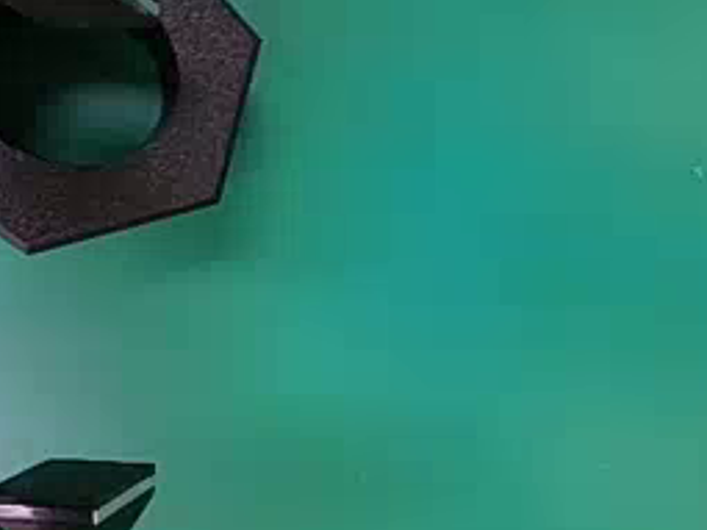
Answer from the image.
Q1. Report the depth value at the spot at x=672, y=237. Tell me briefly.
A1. The spot at x=672, y=237 sits 45.6cm from the camera.

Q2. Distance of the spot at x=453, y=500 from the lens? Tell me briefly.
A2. From where the picture was taken, the spot at x=453, y=500 is about 48.7cm away.

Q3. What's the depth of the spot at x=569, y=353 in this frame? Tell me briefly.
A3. The spot at x=569, y=353 appears at a camera distance of 46.9cm.

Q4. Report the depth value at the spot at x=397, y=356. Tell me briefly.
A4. In camera coordinates, the spot at x=397, y=356 has a depth of 47.7cm.

